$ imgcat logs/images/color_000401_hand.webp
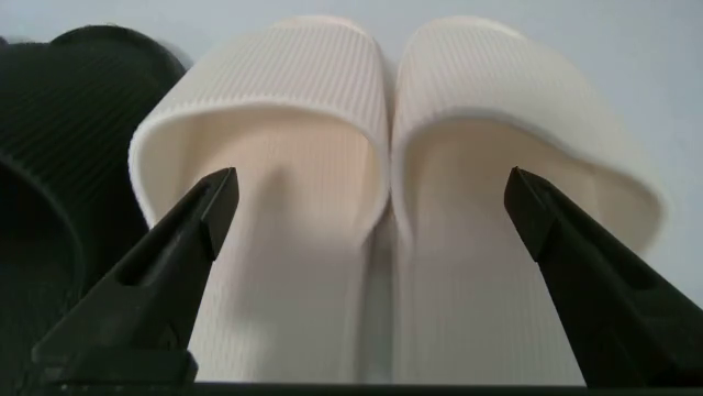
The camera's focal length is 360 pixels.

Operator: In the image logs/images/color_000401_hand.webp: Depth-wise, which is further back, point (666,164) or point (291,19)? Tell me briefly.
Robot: Point (666,164), by depth.
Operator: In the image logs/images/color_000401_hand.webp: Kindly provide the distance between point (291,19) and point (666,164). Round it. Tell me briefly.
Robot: 9 inches
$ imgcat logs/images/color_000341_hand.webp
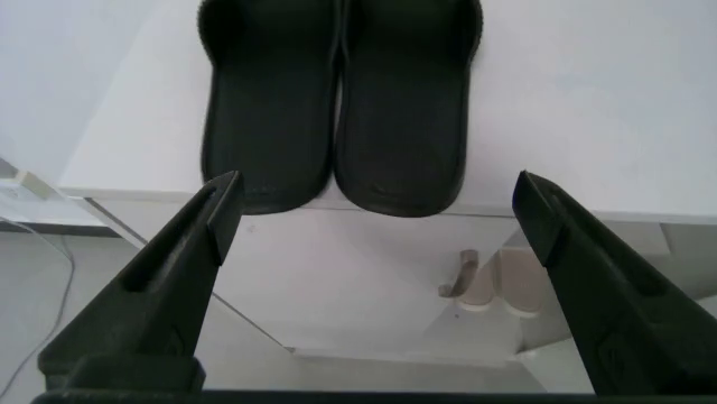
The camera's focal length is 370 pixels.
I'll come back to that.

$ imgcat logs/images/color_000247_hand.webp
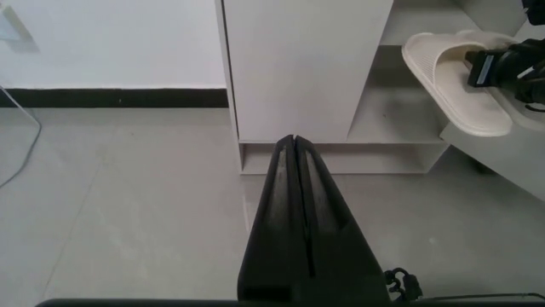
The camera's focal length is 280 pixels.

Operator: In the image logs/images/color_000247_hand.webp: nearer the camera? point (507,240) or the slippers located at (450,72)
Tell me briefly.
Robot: It's the slippers located at (450,72).
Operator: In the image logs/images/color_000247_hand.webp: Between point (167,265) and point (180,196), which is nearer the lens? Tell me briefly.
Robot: That's point (167,265).
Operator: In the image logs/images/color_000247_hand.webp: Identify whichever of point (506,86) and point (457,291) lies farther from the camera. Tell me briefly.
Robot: Point (457,291) is farther.
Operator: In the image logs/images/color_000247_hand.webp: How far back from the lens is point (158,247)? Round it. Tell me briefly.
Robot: Around 21 inches.
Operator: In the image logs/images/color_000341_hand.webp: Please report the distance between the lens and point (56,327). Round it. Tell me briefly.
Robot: 33 inches or so.
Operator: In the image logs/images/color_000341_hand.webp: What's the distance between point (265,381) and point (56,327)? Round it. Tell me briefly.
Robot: Around 20 inches, point to point.
